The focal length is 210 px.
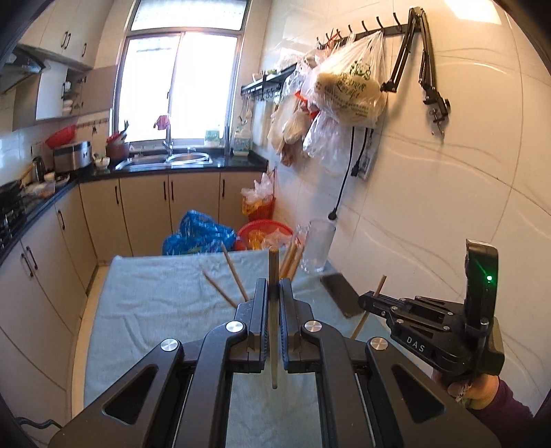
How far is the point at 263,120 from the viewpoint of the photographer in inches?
56.82

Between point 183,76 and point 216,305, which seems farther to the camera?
point 183,76

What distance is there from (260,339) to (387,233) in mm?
651

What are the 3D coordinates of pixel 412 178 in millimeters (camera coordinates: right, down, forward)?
(398, -147, 503)

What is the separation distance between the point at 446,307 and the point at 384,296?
8.0 cm

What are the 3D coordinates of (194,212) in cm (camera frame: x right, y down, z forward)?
(-38.7, -8.2, 98.4)

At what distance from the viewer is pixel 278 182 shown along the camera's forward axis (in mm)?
1353

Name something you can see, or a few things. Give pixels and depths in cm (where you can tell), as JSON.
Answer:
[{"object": "blue bag", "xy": [196, 234], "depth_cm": 94.4}, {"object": "wooden chopstick", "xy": [274, 331]}]

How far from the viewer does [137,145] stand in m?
1.532

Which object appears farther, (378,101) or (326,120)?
(326,120)

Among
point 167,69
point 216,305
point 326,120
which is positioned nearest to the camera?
point 216,305

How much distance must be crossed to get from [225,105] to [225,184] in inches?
34.80

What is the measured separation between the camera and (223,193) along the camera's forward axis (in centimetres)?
148.0

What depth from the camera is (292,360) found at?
65mm

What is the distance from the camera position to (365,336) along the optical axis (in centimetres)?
43.8

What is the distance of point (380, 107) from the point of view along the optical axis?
50.7 centimetres

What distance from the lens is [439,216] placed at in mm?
431

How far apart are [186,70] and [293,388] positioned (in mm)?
2207
